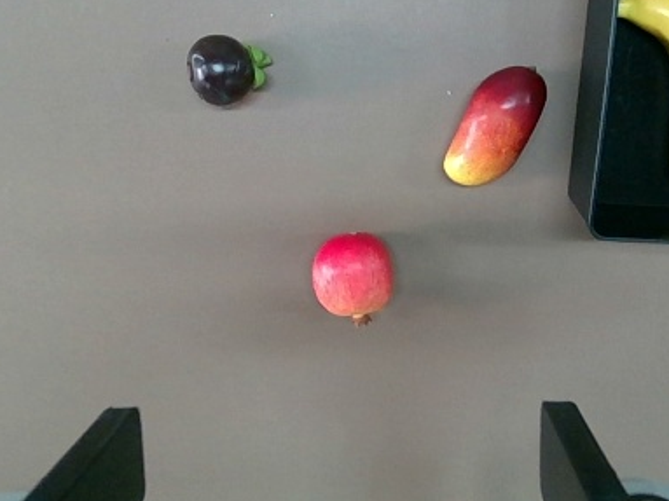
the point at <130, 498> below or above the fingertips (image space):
below
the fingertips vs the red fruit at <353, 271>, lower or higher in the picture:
lower
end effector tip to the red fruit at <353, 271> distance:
44 centimeters
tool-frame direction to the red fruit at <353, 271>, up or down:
down
